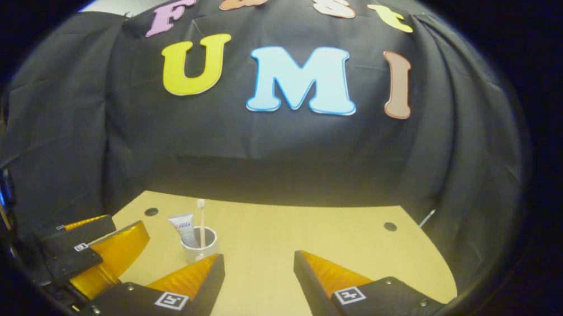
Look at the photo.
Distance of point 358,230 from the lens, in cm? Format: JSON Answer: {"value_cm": 51.8}
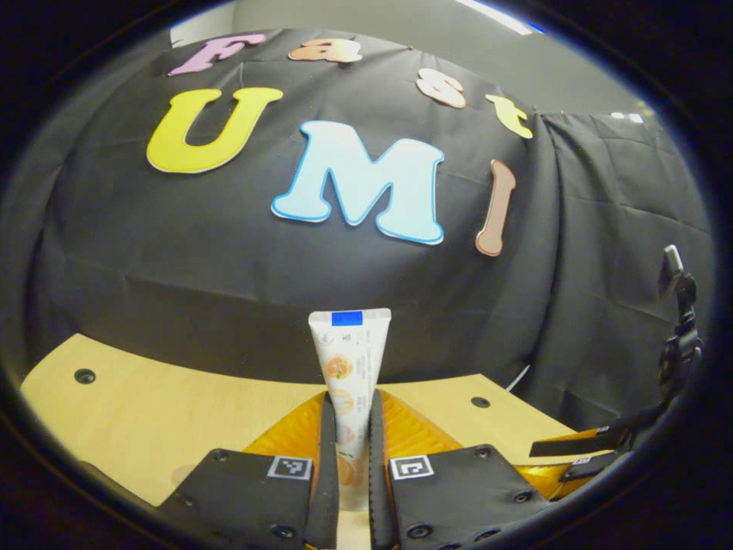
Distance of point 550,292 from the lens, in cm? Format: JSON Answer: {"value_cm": 77.0}
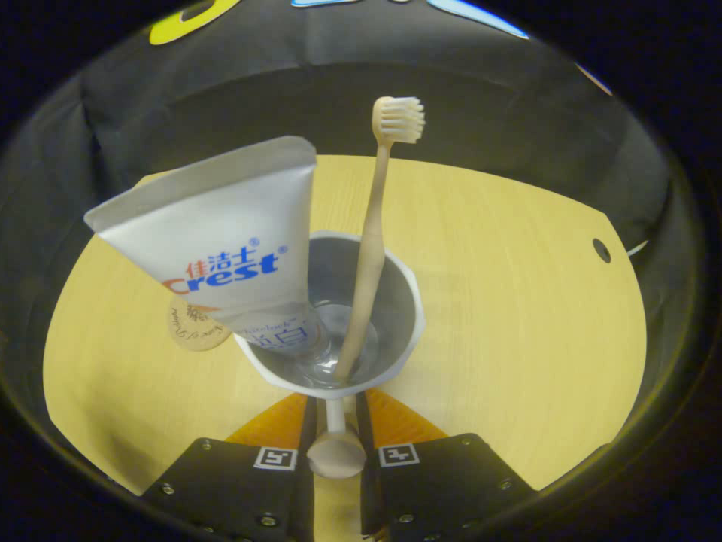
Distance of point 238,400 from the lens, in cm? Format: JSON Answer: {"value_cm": 16.1}
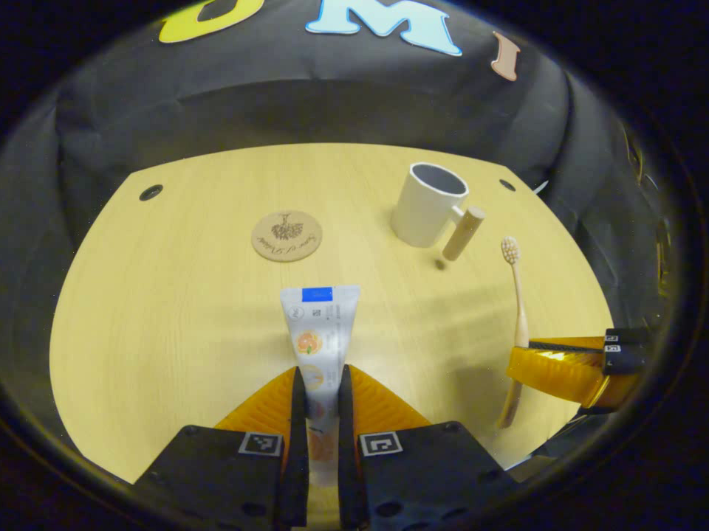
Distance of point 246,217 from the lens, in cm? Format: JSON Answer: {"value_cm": 31.2}
